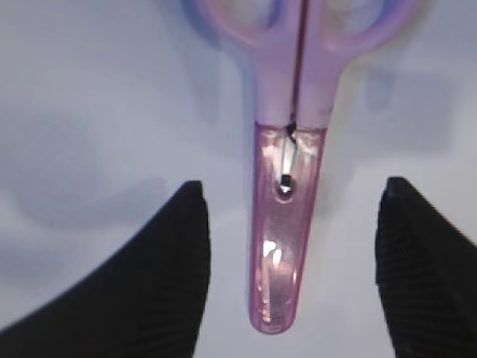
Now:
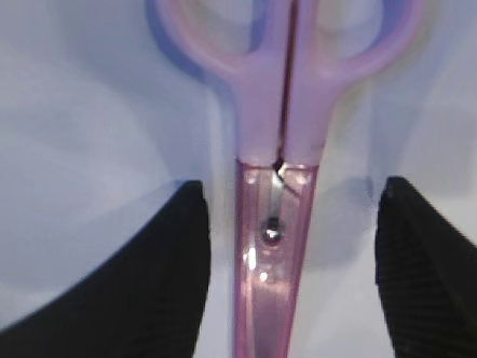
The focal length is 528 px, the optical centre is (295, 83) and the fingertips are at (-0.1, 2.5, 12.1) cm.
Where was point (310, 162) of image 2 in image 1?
[319, 125]
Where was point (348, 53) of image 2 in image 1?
[352, 31]
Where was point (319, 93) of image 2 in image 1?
[327, 64]
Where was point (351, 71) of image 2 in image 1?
[354, 46]
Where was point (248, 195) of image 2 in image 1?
[264, 153]
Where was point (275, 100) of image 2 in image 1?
[289, 70]
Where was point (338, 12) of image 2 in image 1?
out of view
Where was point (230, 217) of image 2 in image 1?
[249, 174]
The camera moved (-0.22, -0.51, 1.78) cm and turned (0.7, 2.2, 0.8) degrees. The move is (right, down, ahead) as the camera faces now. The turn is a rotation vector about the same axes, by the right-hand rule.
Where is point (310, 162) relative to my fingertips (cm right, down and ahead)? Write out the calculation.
In image 1: (319, 125)
Lens distortion: small
Corrected for the turn = (319, 125) rotated by (-0.7, -2.2, -0.8) degrees = (299, 131)
Disparity in y = 131 − 162 = -31 px
Pixels from centre = 131 − 83 = 48 px
Depth = (focal length × move down − pixels from centre × move ahead) / disparity = (528 × (-0.51) − 48 × 1.78) / (-31) = (-269.28 − 85.44) / (-31) = -354.72 / (-31) = 11.4 cm
Right of the camera = (x − centre x) × depth / focal length = (310 − 295) × 11.4 / 528 = 0.3 cm
Down from the camera = (y − centre y) × depth / focal length = (162 − 83) × 11.4 / 528 = 1.7 cm
From the fingertips = (right, down, depth) − fingertips = (0.3, 1.7, 11.4) − (-0.1, 2.5, 12.1) = (0.4, -0.8, -0.7) cm
If I closed now, would that point be between the fingertips? maybe
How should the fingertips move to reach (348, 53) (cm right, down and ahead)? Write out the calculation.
In image 1: (352, 31)
Lens distortion: small
Corrected for the turn = (352, 31) rotated by (-0.7, -2.2, -0.8) degrees = (331, 37)
Disparity in x = 331 − 348 = -17 px
Pixels from centre = 331 − 295 = 36 px
Depth = (focal length × move right − pixels from centre × move ahead) / disparity = (528 × (-0.22) − 36 × 1.78) / (-17) = (-116.16 − 64.08) / (-17) = -180.24 / (-17) = 10.6 cm
Right of the camera = (x − centre x) × depth / focal length = (348 − 295) × 10.6 / 528 = 1.1 cm
Down from the camera = (y − centre y) × depth / focal length = (53 − 83) × 10.6 / 528 = -0.6 cm
From the fingertips = (right, down, depth) − fingertips = (1.1, -0.6, 10.6) − (-0.1, 2.5, 12.1) = (1.2, -3.1, -1.5) cm
If I closed now, would that point be between the fingertips? no
